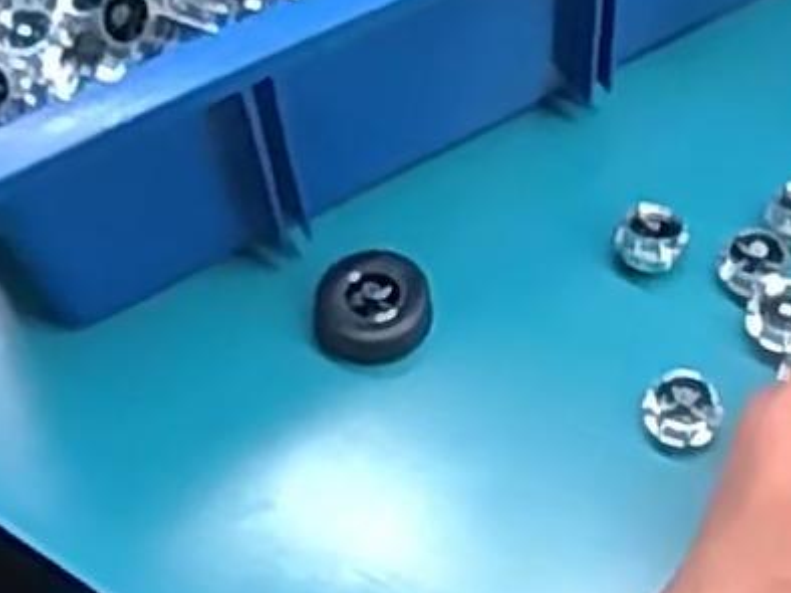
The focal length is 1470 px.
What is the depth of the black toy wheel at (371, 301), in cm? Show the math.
Edge pixels: (311, 308), (433, 308)
Physical span ≈ 4.0 cm
Span in pixels = 433 - 311 = 122 px
Depth = focal length · physical span / span in pixels = 1470 · 4.0 / 122 = 48.2 cm
